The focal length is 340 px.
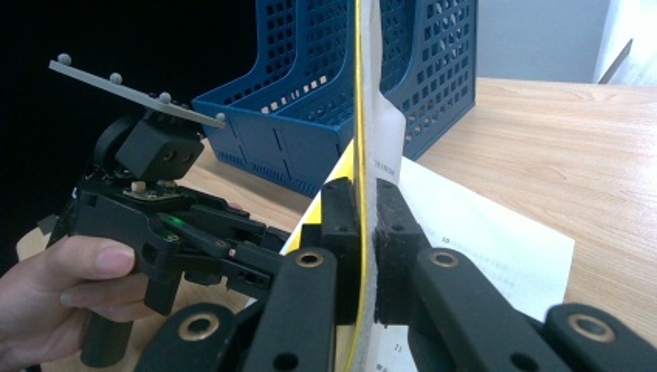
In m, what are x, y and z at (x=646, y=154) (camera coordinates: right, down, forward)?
(0.281, -0.028, 0.295)

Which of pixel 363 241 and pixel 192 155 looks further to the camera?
pixel 192 155

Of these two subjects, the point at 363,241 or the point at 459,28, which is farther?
the point at 459,28

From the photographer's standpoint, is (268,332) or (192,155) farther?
(192,155)

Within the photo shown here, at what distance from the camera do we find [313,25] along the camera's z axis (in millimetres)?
427

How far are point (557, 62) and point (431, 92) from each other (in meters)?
1.479

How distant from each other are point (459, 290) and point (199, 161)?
0.479 metres

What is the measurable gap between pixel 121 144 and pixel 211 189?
0.763 feet

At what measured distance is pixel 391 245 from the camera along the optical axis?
7.7cm

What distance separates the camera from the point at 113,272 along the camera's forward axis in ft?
0.530

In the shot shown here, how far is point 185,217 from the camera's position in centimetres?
20.0

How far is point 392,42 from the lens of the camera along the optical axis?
446mm

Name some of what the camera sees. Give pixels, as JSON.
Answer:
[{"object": "white sheet", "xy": [479, 239]}]

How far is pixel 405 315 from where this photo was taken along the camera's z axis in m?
0.080

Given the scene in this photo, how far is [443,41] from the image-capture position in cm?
34.7

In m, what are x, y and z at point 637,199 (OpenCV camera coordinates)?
(0.238, 0.010, 0.257)

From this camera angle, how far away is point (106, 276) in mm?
162

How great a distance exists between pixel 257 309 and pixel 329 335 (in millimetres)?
18
